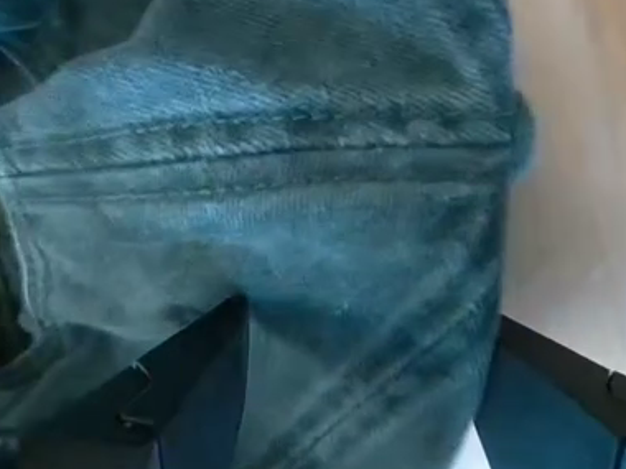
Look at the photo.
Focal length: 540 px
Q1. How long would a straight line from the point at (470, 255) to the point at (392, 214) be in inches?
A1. 0.6

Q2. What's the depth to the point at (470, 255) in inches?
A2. 3.4

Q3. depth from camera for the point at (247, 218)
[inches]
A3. 3.6

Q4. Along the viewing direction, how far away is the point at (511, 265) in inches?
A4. 4.4

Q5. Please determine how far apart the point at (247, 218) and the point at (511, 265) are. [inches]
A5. 2.3

